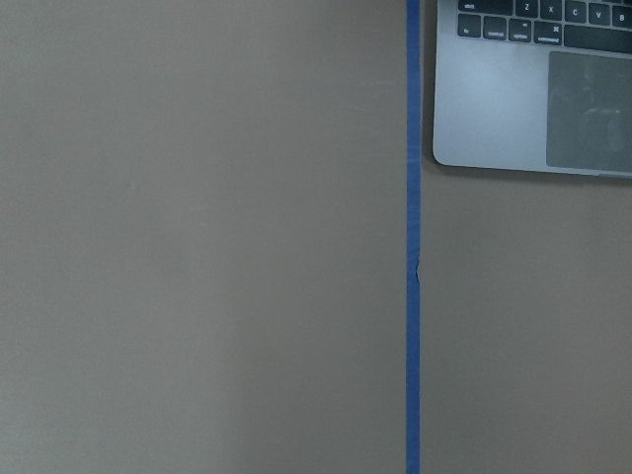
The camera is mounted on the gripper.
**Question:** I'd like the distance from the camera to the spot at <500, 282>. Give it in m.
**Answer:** 0.333 m

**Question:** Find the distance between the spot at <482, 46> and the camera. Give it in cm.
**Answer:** 32.8 cm

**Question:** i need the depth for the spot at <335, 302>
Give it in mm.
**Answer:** 320 mm

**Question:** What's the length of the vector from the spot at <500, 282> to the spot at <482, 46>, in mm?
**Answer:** 170 mm

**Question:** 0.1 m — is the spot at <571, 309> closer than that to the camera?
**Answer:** No

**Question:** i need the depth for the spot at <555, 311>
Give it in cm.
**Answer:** 33.7 cm

